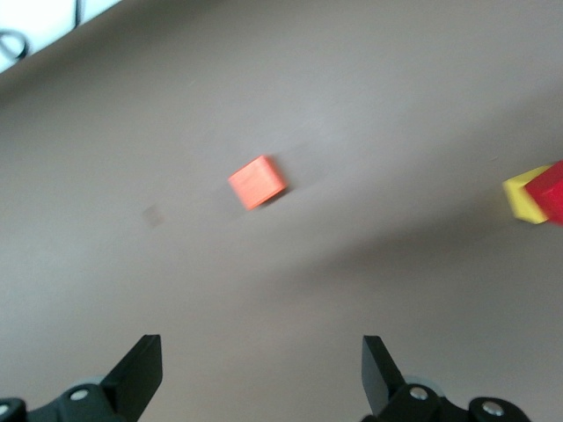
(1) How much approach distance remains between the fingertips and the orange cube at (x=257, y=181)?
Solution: About 26.2 centimeters.
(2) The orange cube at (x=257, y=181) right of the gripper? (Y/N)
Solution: N.
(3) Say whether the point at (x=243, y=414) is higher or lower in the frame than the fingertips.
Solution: Lower.
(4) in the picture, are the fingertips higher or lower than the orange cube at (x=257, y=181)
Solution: Lower.
